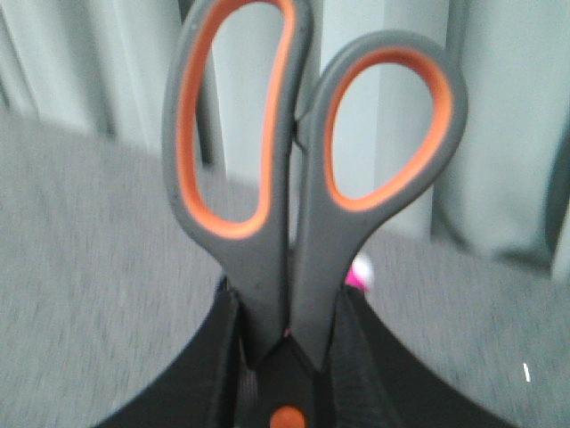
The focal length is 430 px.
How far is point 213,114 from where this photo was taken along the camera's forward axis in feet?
1.76

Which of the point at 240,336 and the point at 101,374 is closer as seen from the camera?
the point at 240,336

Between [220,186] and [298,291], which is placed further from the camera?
[220,186]

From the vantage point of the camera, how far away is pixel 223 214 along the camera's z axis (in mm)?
475

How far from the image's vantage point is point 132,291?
38.2 centimetres

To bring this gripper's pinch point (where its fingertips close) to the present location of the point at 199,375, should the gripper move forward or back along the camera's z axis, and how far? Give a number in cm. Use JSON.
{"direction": "back", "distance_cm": 4.3}

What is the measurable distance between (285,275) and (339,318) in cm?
1.7

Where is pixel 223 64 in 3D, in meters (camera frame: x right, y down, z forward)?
(-0.069, -0.148, 0.462)

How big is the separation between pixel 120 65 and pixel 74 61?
0.06 meters

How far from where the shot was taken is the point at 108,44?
562 millimetres

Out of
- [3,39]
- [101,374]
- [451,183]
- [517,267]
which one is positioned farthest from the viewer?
[3,39]

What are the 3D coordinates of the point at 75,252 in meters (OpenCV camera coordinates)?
(-0.203, 0.046, 0.419)

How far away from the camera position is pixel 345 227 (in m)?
0.10

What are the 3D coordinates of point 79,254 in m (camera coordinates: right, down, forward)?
(-0.198, 0.047, 0.417)

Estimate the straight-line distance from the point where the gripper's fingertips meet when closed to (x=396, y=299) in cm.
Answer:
28.9

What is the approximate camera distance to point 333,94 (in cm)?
9.9

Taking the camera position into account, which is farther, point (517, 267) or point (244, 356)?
point (517, 267)

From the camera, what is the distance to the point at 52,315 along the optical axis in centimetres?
35.8

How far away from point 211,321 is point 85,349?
0.948 feet

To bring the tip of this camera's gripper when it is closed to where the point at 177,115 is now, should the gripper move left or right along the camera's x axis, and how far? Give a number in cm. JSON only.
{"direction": "left", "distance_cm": 2.6}

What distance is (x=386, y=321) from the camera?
0.37 metres

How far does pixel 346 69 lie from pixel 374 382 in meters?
0.07

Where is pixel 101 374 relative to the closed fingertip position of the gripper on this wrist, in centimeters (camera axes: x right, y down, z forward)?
(-13.5, 9.1, 20.0)

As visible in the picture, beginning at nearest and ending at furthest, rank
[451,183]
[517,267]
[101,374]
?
1. [101,374]
2. [517,267]
3. [451,183]

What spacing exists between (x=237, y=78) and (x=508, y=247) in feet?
1.12

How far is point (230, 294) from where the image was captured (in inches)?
4.25

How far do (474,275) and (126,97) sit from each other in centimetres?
47.9
